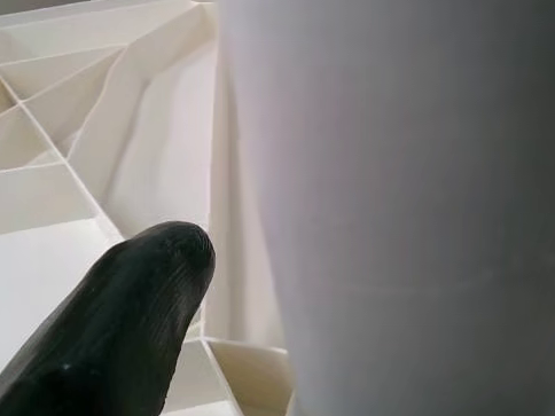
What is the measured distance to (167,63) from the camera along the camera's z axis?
373 millimetres

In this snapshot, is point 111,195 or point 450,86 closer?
point 450,86

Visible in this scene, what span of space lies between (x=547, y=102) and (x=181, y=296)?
64mm

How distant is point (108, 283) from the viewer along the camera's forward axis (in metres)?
0.07

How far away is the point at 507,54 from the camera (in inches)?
2.25

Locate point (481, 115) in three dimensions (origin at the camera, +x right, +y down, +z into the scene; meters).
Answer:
(0.027, -0.013, 0.060)

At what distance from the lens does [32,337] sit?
0.07 metres

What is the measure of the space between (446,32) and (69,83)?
0.991 feet

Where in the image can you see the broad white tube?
(443,183)

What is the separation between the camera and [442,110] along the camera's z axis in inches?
2.58

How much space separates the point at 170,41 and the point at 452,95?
360mm

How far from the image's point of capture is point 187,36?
0.39m

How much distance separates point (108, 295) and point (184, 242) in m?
0.03

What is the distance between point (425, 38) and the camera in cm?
6.8

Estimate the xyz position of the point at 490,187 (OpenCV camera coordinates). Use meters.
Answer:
(0.029, -0.003, 0.060)

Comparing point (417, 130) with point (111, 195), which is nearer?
point (417, 130)

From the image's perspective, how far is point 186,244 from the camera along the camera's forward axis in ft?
0.30
